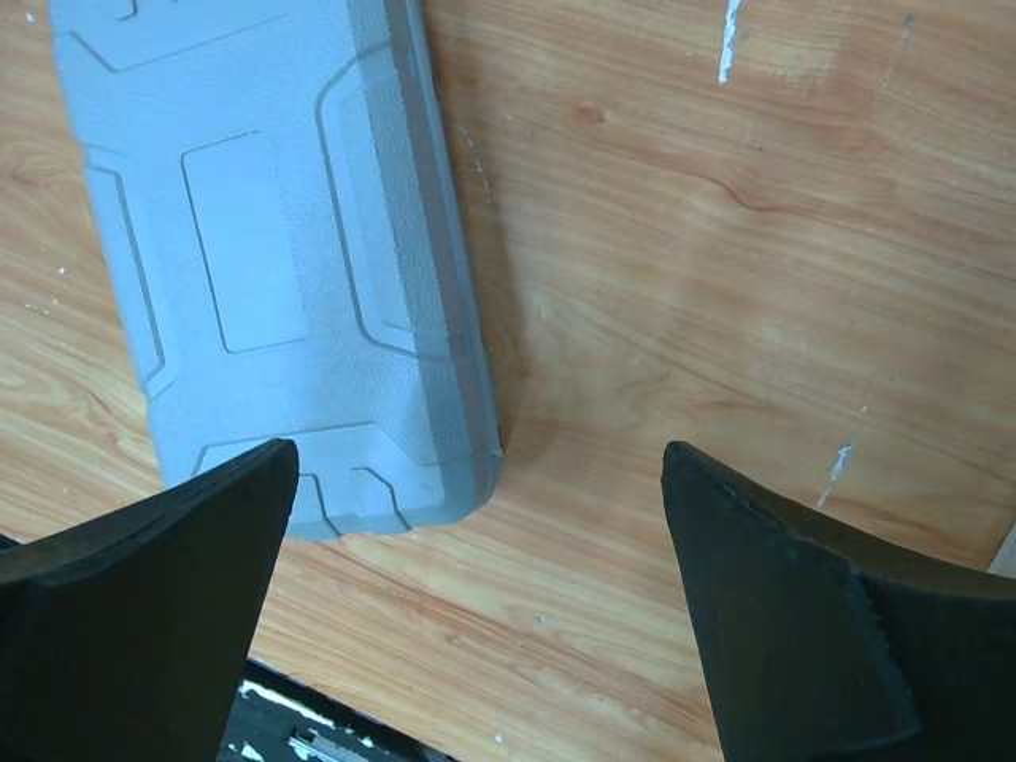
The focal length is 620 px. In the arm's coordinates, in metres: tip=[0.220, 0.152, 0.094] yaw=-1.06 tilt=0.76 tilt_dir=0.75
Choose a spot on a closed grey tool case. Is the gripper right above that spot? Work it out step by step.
Closed grey tool case: pixel (272, 237)
Going straight down, the gripper lands at: (535, 401)
Error right in the image ≈ -0.074 m
Error up in the image ≈ 0.056 m
Image right, in the arm's axes = (cos(yaw), sin(yaw)) = (cos(-1.06), sin(-1.06)) = (0.489, -0.872)
Image up, in the arm's axes = (-sin(yaw), cos(yaw)) = (0.872, 0.489)
Move = error right × image right + error up × image up = -0.074 × (0.489, -0.872) + 0.056 × (0.872, 0.489) = (0.013, 0.092) m
New position = tip + move = (0.220, 0.152) + (0.013, 0.092) = (0.233, 0.244) m
Length of the move = √(0.013² + 0.092²) = 0.093 m
Lined up (within 0.02 m)? 0.093 ≥ 0.02, so no
